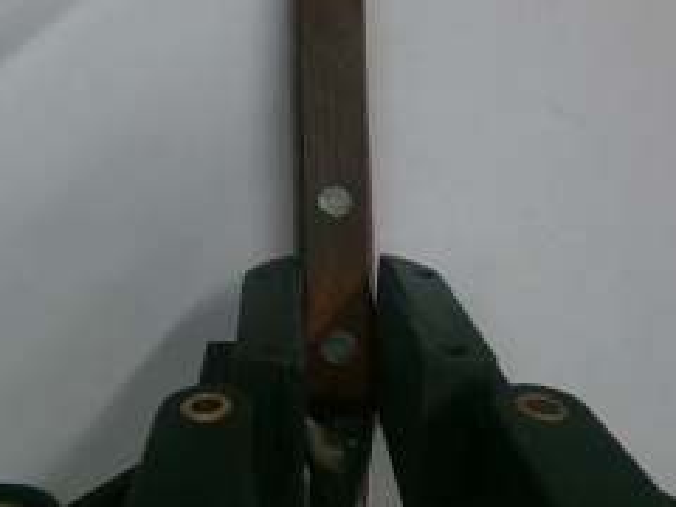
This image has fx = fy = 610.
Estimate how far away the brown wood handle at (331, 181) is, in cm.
9.5
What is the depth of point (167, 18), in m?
0.139
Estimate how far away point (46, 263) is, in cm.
11.7
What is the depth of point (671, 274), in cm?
12.5
